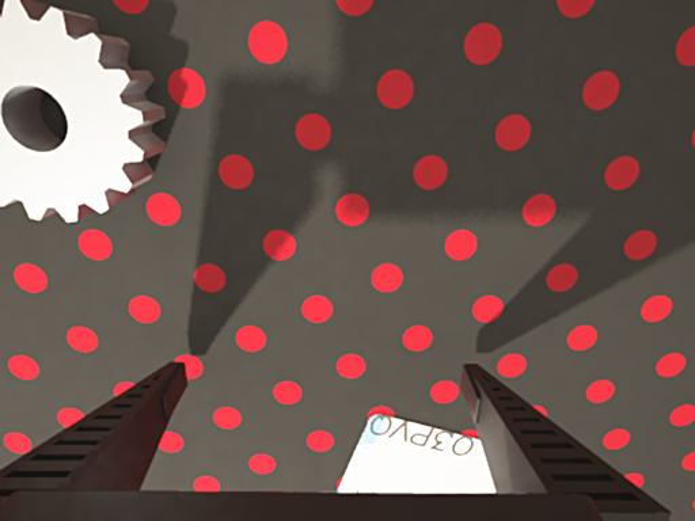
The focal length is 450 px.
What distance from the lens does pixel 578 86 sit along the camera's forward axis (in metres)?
0.129

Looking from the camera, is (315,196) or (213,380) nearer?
(315,196)

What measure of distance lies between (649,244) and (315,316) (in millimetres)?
115

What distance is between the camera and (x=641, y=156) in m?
0.137

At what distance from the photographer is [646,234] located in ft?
0.483

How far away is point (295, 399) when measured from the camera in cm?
17.1

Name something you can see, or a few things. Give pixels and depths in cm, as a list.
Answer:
- card (416, 460): 18.3 cm
- gear (87, 105): 11.4 cm

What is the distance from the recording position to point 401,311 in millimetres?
157

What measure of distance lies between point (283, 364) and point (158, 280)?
5.3 centimetres

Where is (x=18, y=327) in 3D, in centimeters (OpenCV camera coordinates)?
(-11.6, 2.4, 15.7)

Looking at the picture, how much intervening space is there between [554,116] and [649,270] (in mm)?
65

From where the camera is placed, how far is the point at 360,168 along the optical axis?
0.452 ft

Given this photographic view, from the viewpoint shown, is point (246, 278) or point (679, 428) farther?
point (679, 428)

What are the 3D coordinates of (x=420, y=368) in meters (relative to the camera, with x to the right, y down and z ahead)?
(0.027, 0.040, 0.166)

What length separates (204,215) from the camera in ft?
0.468

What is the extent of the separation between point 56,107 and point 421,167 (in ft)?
0.357

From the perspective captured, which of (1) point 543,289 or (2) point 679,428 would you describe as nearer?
(1) point 543,289

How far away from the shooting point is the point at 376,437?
7.00 inches
